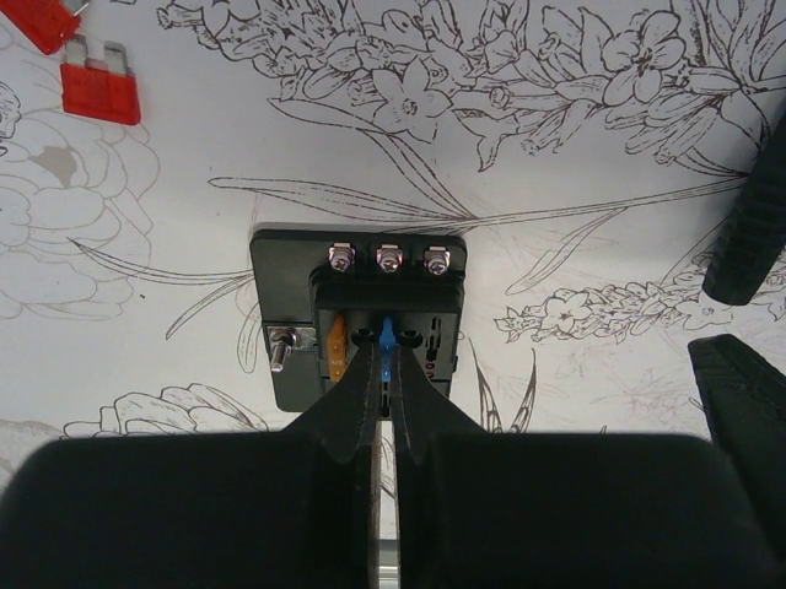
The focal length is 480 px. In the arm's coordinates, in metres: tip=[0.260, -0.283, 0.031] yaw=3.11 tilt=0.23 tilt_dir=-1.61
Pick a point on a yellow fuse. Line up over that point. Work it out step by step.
Yellow fuse: pixel (337, 340)
Going straight down, the gripper lands at: (374, 333)
Offset right in the image: about -0.012 m
Offset up in the image: about 0.000 m
Image right, in the arm's axes = (cos(yaw), sin(yaw)) = (cos(3.11), sin(3.11)) = (-1.000, 0.032)
Image up, in the arm's axes = (-sin(yaw), cos(yaw)) = (-0.032, -1.000)
Move = offset right * image right + offset up * image up = -0.012 * (-1.000, 0.032) + 0.000 * (-0.032, -1.000) = (0.012, 0.000) m
Goal = tip + move = (0.260, -0.283) + (0.012, 0.000) = (0.272, -0.283) m
Length of the move = sqrt(0.012^2 + 0.000^2) = 0.012 m
Lined up before the move (within 0.02 m)? 0.012 < 0.02, so yes
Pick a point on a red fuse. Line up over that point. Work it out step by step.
Red fuse: pixel (96, 92)
Going straight down, the gripper lands at: (374, 333)
Offset right in the image: about -0.073 m
Offset up in the image: about 0.071 m
Image right, in the arm's axes = (cos(yaw), sin(yaw)) = (cos(3.11), sin(3.11)) = (-1.000, 0.032)
Image up, in the arm's axes = (-sin(yaw), cos(yaw)) = (-0.032, -1.000)
Move = offset right * image right + offset up * image up = -0.073 * (-1.000, 0.032) + 0.071 * (-0.032, -1.000) = (0.071, -0.073) m
Goal = tip + move = (0.260, -0.283) + (0.071, -0.073) = (0.331, -0.356) m
Length of the move = sqrt(0.071^2 + (-0.073)^2) = 0.102 m
Lined up before the move (within 0.02 m)? 0.102 >= 0.02, so no
